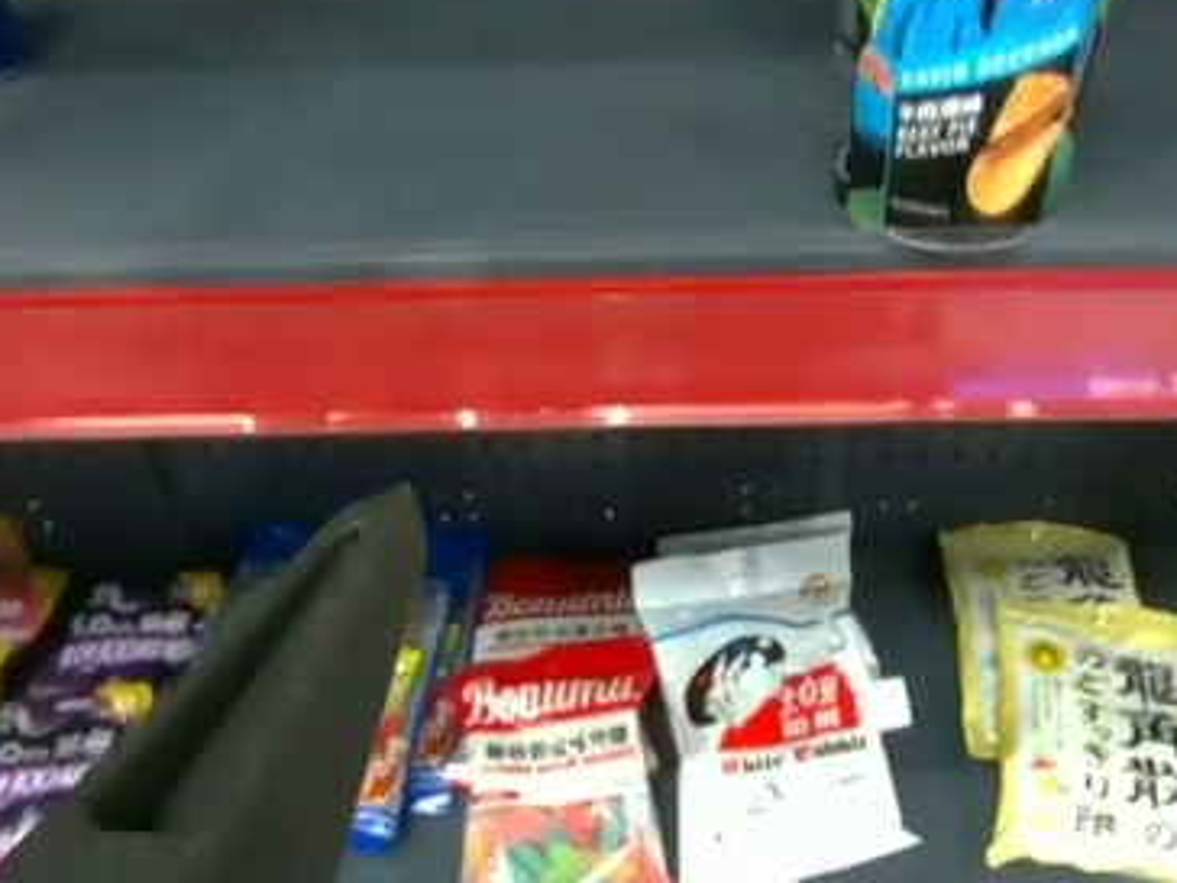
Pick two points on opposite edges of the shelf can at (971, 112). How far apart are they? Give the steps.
Real span ~ 5.7 cm
Opposite edges: (847, 109), (1076, 116)
Span in pixels = sqrt((1076 - 847)**2 + (116 - 109)**2) = 229 px
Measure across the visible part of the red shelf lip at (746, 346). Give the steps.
Real span ~ 4.0 cm
Opposite edges: (745, 275), (748, 420)
Span in pixels = sqrt((748 - 745)**2 + (420 - 275)**2) = 145 px
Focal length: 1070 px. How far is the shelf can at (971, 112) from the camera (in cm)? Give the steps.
Distance from the camera = focal length * real span / span in pixels = 1070 * 5.7 / 229 = 26.6 cm
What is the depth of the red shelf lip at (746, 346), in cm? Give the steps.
Distance from the camera = focal length * real span / span in pixels = 1070 * 4.0 / 145 = 29.5 cm
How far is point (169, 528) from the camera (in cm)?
75.5
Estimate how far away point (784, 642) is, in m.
0.651
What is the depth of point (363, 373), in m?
0.294
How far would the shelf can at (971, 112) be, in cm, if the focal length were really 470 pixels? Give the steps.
Distance from the camera = focal length * real span / span in pixels = 470 * 5.7 / 229 = 11.7 cm
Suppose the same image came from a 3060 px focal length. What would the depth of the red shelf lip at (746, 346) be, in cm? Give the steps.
Distance from the camera = focal length * real span / span in pixels = 3060 * 4.0 / 145 = 84.4 cm
